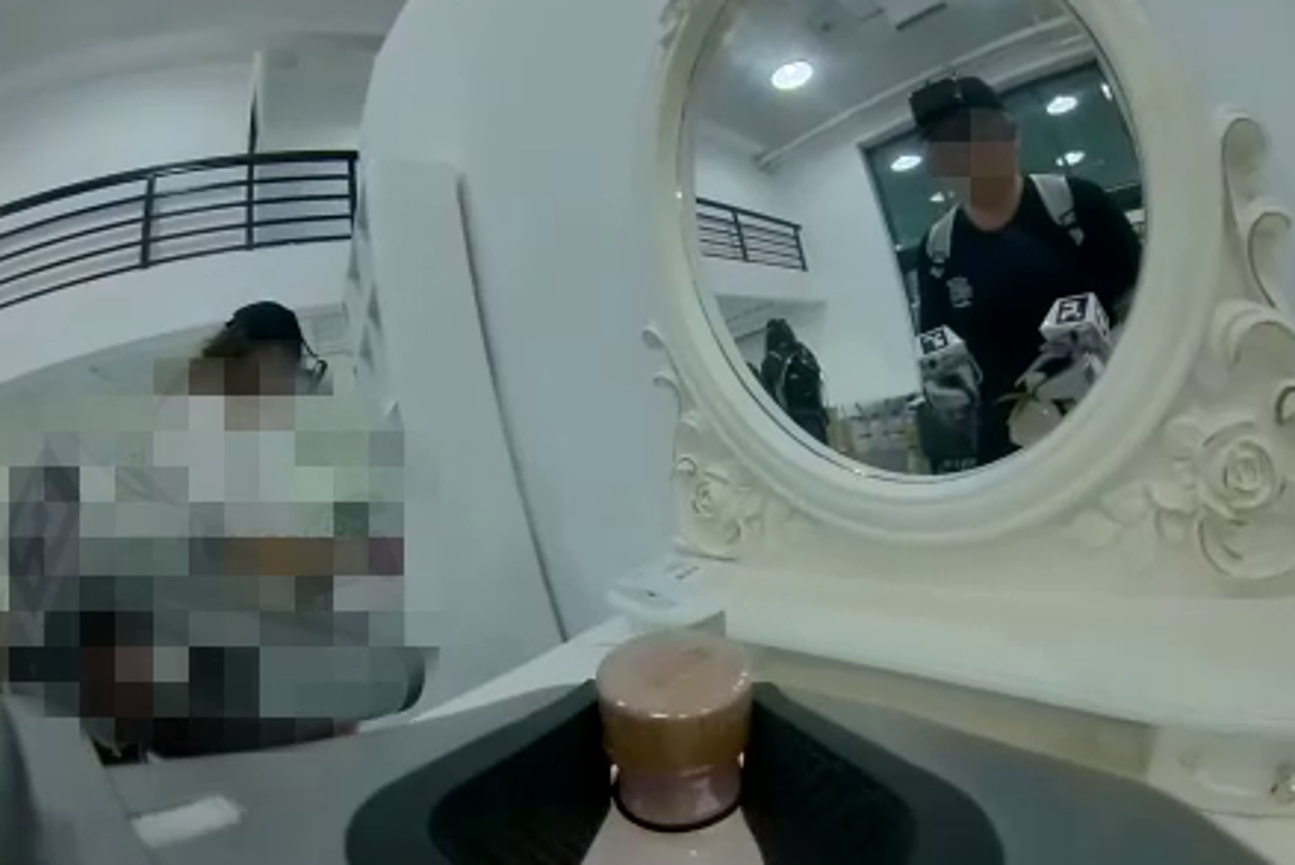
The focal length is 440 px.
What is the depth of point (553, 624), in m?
1.15
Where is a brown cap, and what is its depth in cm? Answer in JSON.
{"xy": [676, 721], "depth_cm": 7.9}
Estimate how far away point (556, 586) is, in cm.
114.2
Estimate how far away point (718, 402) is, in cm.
51.1
